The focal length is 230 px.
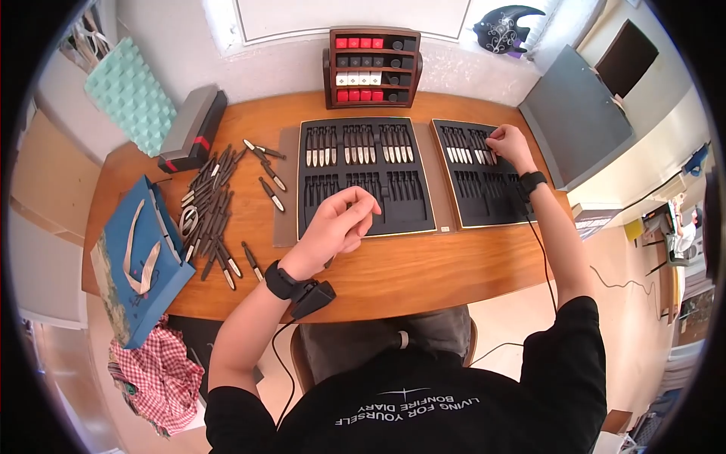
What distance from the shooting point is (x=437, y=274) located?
0.366 meters

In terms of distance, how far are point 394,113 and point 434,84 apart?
0.155 meters

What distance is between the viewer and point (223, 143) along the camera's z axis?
418 mm

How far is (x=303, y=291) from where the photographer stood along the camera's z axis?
0.969ft

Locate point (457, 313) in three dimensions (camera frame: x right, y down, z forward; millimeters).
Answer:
(238, 225, 536)

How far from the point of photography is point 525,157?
1.097ft

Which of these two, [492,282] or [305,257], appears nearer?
[305,257]

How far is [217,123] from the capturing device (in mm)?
422

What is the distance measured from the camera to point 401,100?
42.2 centimetres

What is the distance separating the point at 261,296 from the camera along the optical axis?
277mm

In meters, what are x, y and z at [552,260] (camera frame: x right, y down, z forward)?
(0.317, 0.059, 0.298)

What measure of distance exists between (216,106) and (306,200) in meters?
0.340

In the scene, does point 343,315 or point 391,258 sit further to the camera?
point 391,258

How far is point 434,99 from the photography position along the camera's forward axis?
50.4 centimetres

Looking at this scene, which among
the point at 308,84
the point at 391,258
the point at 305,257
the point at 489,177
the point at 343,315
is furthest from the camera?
the point at 308,84

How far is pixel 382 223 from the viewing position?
1.220 ft

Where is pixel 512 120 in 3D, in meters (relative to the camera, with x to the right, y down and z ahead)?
(0.407, -0.291, 0.499)

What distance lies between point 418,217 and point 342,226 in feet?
0.539

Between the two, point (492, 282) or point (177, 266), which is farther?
point (492, 282)

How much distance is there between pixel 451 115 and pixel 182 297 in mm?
684

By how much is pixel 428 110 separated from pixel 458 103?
10.1 cm

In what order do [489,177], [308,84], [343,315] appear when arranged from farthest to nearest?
[308,84] > [489,177] > [343,315]

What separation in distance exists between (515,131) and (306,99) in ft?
1.491
